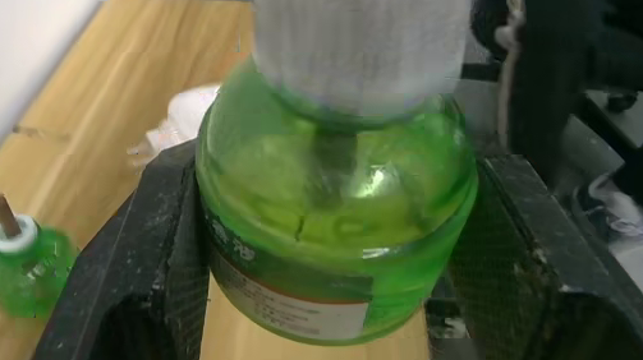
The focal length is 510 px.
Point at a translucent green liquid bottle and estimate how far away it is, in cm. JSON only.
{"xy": [336, 218], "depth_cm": 6.3}
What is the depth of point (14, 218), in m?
0.27
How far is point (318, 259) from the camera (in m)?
0.06
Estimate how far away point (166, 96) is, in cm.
42.4
